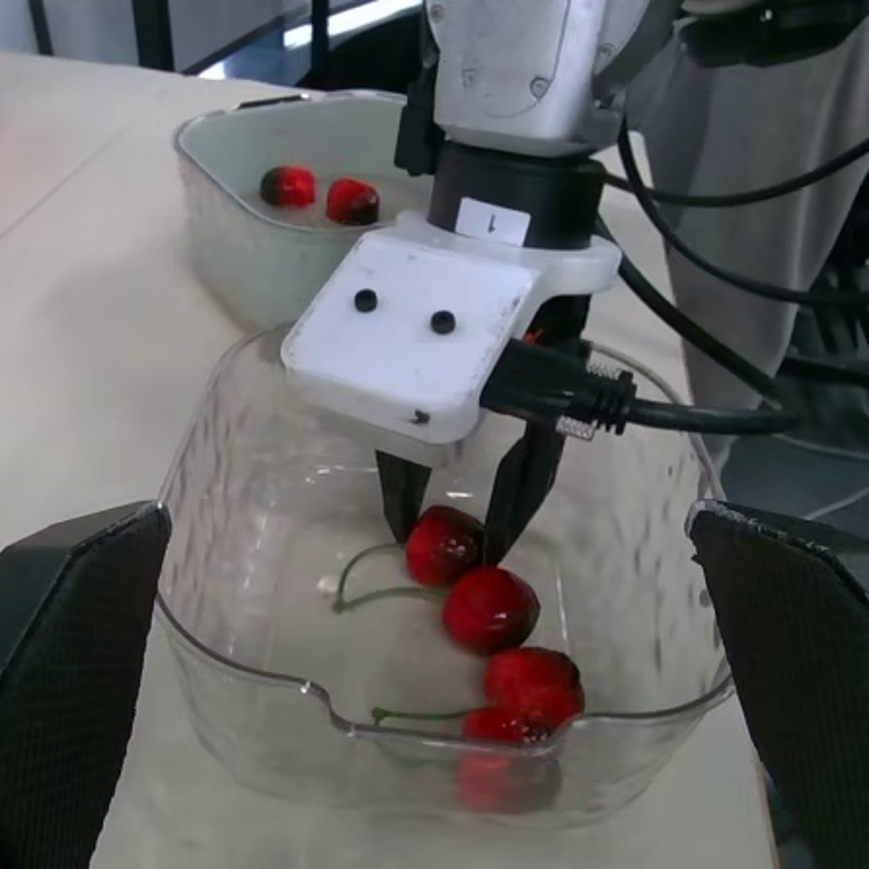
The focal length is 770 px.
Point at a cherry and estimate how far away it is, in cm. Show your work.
Position in the image: (445, 544)
Endpoints: (426, 586), (463, 512)
Apparent size = √((463 - 426)² + (586 - 512)²) = 83 px
Physical size ≈ 2.9 cm
Depth = focal length × physical size / apparent size = 770 × 2.9 / 83 = 26.9 cm
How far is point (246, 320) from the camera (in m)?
0.382
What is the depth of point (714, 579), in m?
0.094
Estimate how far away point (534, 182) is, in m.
0.197
